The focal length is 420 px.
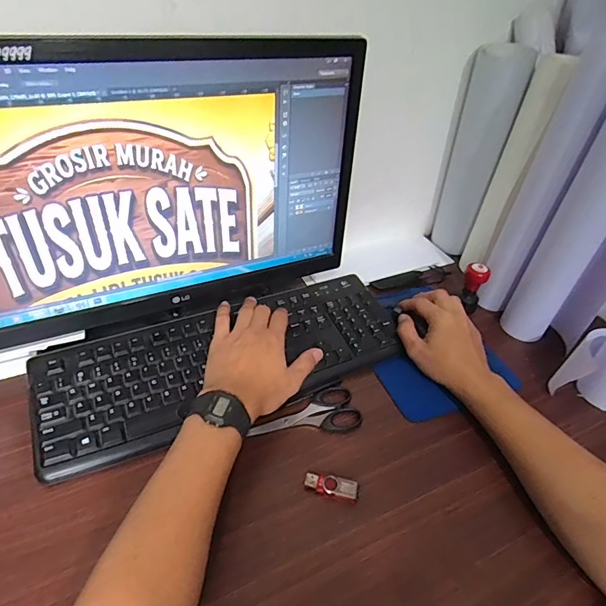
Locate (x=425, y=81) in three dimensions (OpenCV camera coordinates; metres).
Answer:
(0.195, -0.352, 0.668)

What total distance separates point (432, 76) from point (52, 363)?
667mm

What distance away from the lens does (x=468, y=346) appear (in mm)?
507

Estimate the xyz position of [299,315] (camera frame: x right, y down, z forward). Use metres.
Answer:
(-0.005, 0.017, 0.570)

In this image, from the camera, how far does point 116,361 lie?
48.4 centimetres

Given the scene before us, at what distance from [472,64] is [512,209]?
0.213 meters

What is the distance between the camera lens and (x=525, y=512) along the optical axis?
0.423 metres

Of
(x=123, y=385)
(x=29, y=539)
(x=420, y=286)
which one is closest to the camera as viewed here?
(x=29, y=539)

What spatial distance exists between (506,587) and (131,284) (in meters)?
0.456

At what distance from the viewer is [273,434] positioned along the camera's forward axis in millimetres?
459

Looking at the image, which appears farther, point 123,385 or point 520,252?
point 520,252

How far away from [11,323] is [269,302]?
0.297m

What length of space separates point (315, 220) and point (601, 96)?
328 mm

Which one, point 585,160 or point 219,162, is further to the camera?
point 585,160

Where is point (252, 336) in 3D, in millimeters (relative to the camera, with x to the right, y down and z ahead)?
(-55, 36, 456)

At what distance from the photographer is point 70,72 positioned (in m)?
0.328

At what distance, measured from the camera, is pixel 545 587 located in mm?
368

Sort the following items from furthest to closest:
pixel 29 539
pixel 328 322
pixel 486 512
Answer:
pixel 328 322, pixel 486 512, pixel 29 539

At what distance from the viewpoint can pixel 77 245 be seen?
40.6 centimetres

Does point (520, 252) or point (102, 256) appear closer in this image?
point (102, 256)

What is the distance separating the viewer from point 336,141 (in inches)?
18.64

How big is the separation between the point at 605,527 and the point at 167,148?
1.674 ft

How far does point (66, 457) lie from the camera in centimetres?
40.8
